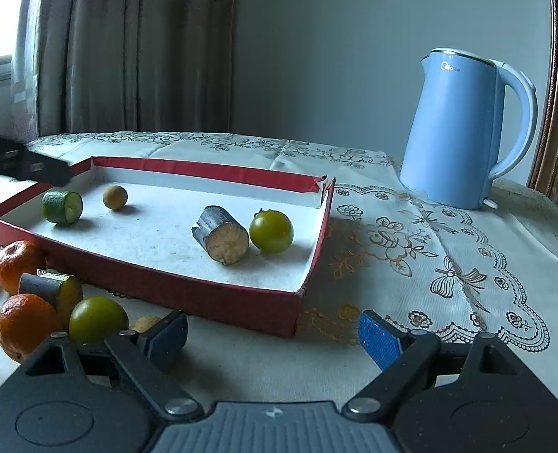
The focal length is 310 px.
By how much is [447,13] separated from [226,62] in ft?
3.095

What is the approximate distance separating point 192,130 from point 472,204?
1144mm

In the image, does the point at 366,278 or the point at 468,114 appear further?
the point at 468,114

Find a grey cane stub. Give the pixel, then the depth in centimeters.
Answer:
(221, 234), 22.6 centimeters

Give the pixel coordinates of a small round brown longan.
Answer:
(115,197)

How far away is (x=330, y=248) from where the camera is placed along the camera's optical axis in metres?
0.279

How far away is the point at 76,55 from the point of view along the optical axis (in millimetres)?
657

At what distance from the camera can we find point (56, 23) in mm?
577

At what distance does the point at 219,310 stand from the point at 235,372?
0.039m

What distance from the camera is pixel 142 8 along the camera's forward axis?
0.788 meters

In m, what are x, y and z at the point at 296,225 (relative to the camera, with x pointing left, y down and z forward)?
(-0.017, -0.001, 0.300)

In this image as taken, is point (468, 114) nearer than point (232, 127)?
Yes

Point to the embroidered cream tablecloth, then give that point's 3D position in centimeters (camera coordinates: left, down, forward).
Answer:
(443,263), at (-15.4, 3.3, 26.3)

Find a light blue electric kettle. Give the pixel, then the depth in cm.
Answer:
[457, 130], 37.6 cm

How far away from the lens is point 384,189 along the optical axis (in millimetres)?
423

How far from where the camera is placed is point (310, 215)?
12.63 inches

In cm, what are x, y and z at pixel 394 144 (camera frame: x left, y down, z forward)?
(-43.8, -31.4, 109.7)

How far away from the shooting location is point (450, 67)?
1.158 ft

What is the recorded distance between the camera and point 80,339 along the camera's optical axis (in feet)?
0.436

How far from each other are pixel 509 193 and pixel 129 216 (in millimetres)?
681

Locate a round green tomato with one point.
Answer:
[98,319]

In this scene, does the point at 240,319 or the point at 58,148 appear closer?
the point at 240,319
